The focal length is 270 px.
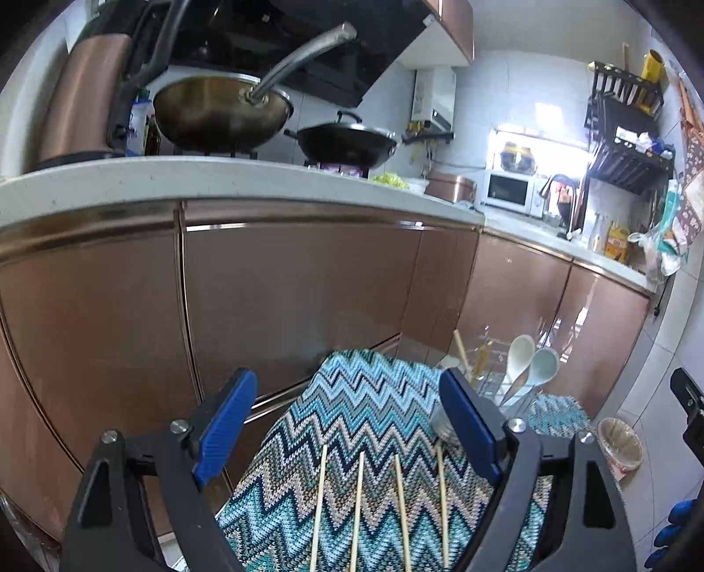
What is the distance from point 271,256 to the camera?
36.0 cm

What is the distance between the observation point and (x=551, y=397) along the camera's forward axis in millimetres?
449

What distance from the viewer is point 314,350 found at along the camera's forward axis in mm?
504

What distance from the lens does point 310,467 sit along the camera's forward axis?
0.291m

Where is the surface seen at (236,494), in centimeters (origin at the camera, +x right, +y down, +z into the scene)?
(-12.9, 22.8, 22.9)

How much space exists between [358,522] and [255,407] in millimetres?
276

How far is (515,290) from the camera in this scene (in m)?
1.029

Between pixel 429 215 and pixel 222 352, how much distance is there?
58.5cm

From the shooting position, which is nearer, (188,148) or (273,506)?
(273,506)

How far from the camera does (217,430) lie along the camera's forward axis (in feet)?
0.259

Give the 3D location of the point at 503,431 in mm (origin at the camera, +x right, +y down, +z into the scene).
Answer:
(54, 47, 74)

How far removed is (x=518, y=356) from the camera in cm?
33.5

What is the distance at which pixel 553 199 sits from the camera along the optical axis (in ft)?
3.847

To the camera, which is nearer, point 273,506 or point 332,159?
point 273,506

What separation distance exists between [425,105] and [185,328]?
1.611m

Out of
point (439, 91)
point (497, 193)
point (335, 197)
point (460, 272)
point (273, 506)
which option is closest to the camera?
point (273, 506)

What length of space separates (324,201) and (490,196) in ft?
4.952
